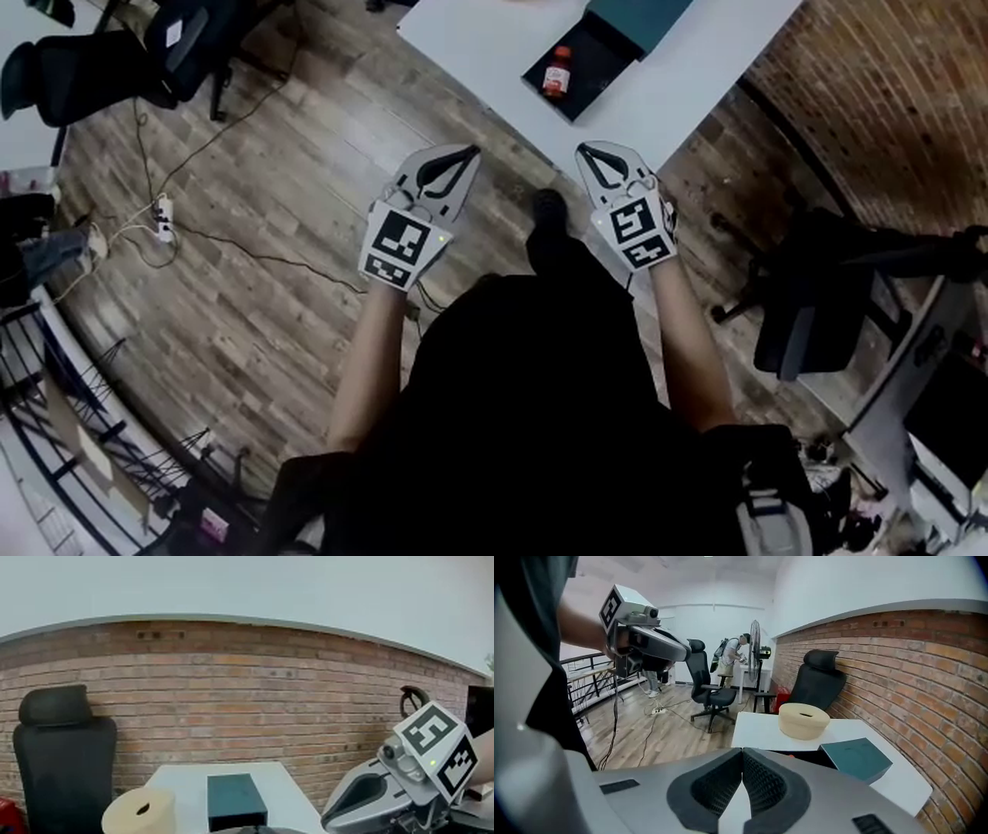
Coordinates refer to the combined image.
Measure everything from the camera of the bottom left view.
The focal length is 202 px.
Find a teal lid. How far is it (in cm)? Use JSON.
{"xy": [237, 799], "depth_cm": 54.7}
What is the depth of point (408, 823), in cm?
19.6
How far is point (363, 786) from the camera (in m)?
0.25
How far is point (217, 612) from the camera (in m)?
0.79
